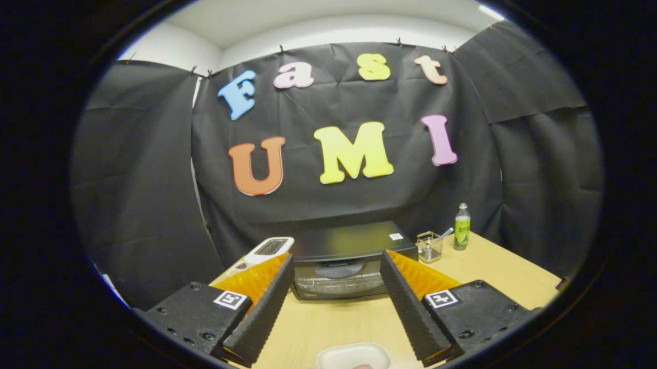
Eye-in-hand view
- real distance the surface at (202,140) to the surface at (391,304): 1.16 meters
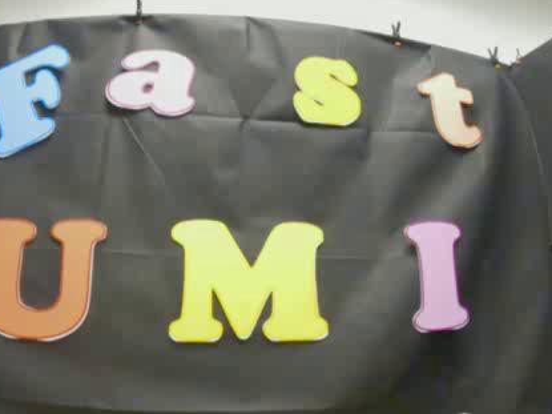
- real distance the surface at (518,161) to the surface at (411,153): 0.39 meters
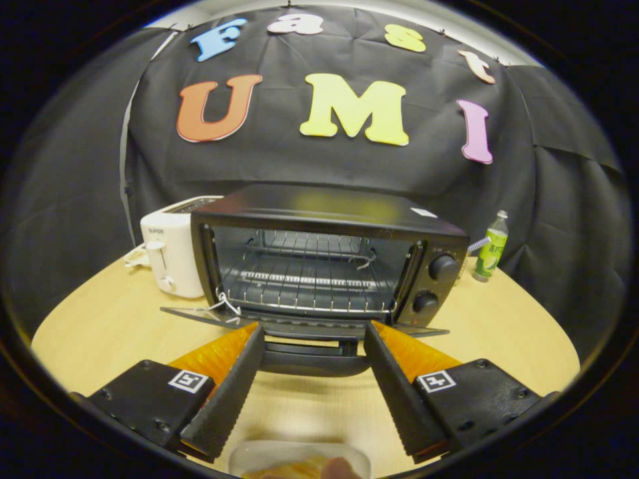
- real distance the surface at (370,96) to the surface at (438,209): 0.49 meters
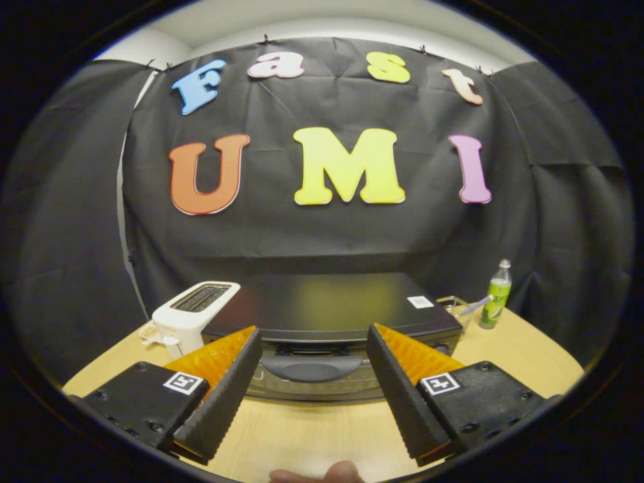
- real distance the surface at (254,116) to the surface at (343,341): 0.76 meters
